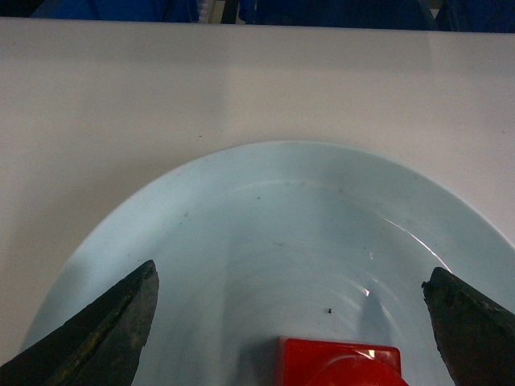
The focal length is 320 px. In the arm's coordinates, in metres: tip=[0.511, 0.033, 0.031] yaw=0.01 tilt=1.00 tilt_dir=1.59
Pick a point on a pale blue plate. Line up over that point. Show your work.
Pale blue plate: at (242, 233)
Going straight down, the gripper lands at: (285, 290)
Gap right in the picture ≈ -0.018 m
Gap up in the picture ≈ 0.023 m
Picture right, in the arm's axes = (cos(yaw), sin(yaw)) = (cos(0.01), sin(0.01)) = (1.000, 0.010)
Picture up, in the arm's axes = (-sin(yaw), cos(yaw)) = (-0.010, 1.000)
Move = gap right × picture right + gap up × picture up = -0.018 × (1.000, 0.010) + 0.023 × (-0.010, 1.000) = (-0.018, 0.023) m
New position = tip + move = (0.511, 0.033) + (-0.018, 0.023) = (0.493, 0.056) m
Length of the move = √((-0.018)² + 0.023²) = 0.029 m
Lined up to begin with (within 0.02 m)? 0.029 ≥ 0.02, so no
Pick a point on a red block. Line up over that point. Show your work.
Red block: at (342, 364)
Going straight down, the gripper lands at: (285, 290)
Gap right in the picture ≈ 0.015 m
Gap up in the picture ≈ -0.026 m
Picture right, in the arm's axes = (cos(yaw), sin(yaw)) = (cos(0.01), sin(0.01)) = (1.000, 0.010)
Picture up, in the arm's axes = (-sin(yaw), cos(yaw)) = (-0.010, 1.000)
Move = gap right × picture right + gap up × picture up = 0.015 × (1.000, 0.010) + (-0.026) × (-0.010, 1.000) = (0.015, -0.026) m
New position = tip + move = (0.511, 0.033) + (0.015, -0.026) = (0.526, 0.007) m
Length of the move = √(0.015² + (-0.026)²) = 0.030 m
Lined up to begin with (within 0.02 m)? 0.030 ≥ 0.02, so no
